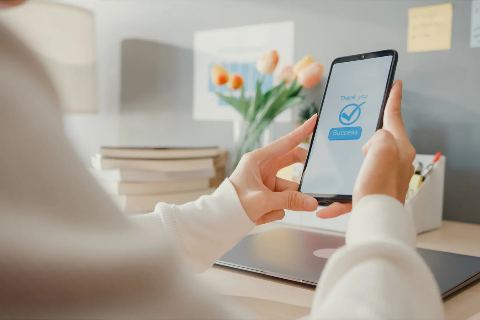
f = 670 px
<question>How wide does the hand have to open to take the smartphone seen at [346, 123]? Report lengths in mm. Return JSON.</question>
<answer>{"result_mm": 62}</answer>
<question>Range to the smartphone seen at [346, 123]? Report lengths in mm. Return JSON.</question>
<answer>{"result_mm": 730}</answer>
<question>Quick question, how long is the smartphone seen at [346, 123]? Report lengths in mm. Return JSON.</question>
<answer>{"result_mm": 172}</answer>
<question>What's the 3D distance the smartphone seen at [346, 123] to the bouquet of tulip seen at [268, 99]? Report lengths in mm. Return JSON.</question>
<answer>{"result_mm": 332}</answer>
<question>What depth would a depth sensor at the camera report for the bouquet of tulip seen at [268, 99]? Report lengths in mm. Return JSON.</question>
<answer>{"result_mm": 1049}</answer>
